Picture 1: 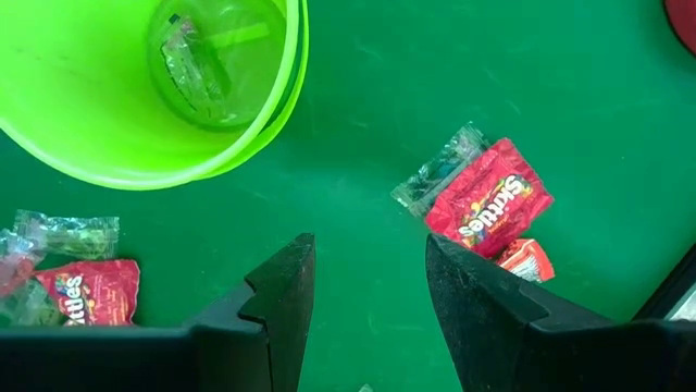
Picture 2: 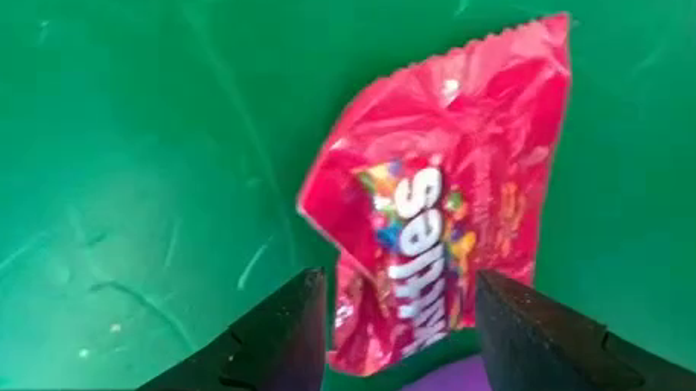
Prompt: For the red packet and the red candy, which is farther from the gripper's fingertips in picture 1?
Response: The red packet.

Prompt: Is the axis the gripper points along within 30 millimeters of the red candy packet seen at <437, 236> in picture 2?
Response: Yes.

